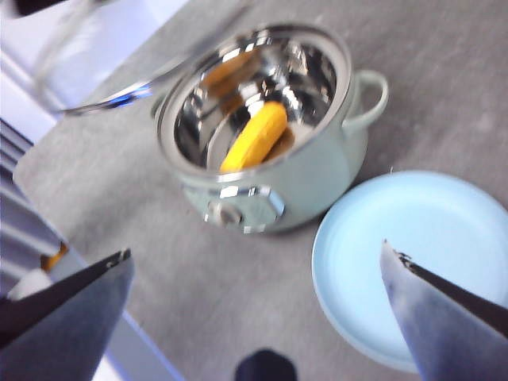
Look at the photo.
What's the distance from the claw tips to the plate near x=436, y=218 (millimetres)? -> 322 millimetres
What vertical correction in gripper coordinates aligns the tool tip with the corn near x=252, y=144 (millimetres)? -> down 37 millimetres
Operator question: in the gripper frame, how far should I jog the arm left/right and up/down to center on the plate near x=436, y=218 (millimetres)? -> right 193 millimetres; down 99 millimetres
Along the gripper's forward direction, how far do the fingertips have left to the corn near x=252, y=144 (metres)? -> 0.318 metres
